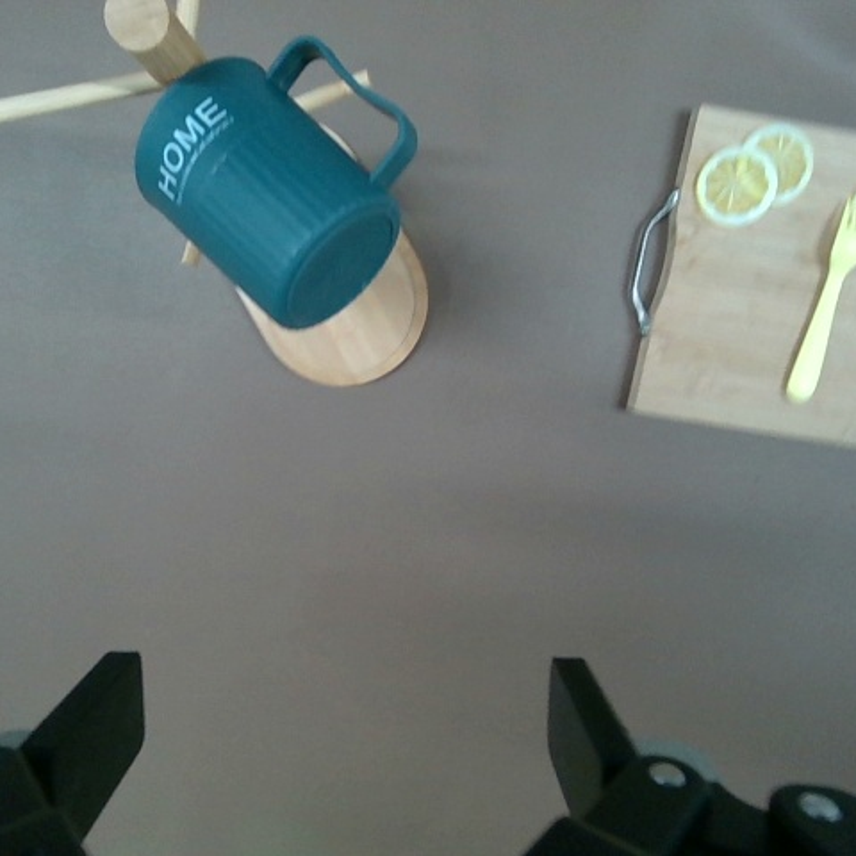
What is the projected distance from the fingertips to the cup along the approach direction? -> 0.124 m
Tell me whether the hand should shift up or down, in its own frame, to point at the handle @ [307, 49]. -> Up
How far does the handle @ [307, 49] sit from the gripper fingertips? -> 0.270 m
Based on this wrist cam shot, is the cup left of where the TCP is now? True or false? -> True
